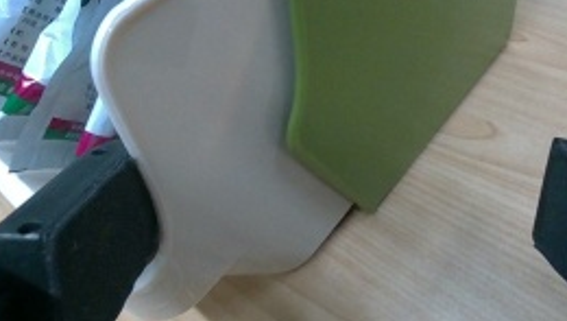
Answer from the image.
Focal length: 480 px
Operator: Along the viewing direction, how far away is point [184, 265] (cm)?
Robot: 10.3
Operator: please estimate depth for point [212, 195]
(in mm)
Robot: 99
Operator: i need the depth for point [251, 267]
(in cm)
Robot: 14.3
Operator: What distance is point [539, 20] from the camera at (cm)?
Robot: 23.1
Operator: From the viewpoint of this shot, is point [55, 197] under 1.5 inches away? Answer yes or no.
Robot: no
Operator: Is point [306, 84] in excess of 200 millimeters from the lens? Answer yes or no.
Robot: no
